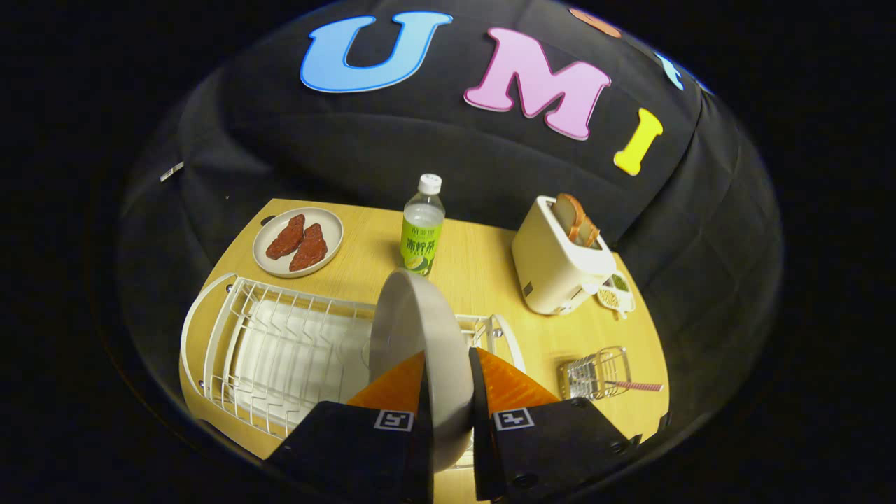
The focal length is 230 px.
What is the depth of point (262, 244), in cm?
36.0
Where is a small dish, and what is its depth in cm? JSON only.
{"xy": [616, 292], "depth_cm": 49.3}
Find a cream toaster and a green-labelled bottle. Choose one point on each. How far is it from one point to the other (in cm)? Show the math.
Cream toaster: pixel (560, 262), depth ≈ 33.3 cm
Green-labelled bottle: pixel (423, 224), depth ≈ 31.6 cm
Offset in the image plane ≈ 21.8 cm
Depth offset = 33.3 − 31.6 = 1.7 cm
Straight-line distance = √(offset in the image plane² + depth offset²) = √(21.8² + 1.7²) = 21.9 cm
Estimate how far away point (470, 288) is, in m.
0.430
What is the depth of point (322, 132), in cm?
39.1
